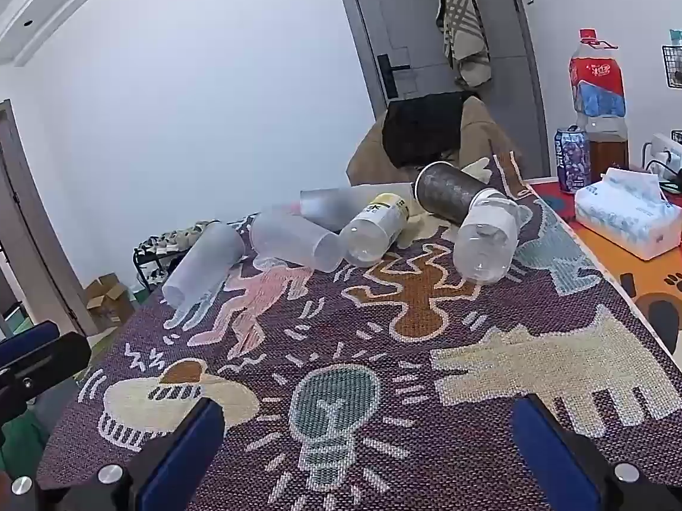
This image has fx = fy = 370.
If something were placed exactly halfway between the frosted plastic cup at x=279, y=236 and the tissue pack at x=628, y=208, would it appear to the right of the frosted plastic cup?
Yes
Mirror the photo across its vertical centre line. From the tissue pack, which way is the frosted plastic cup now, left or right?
Right
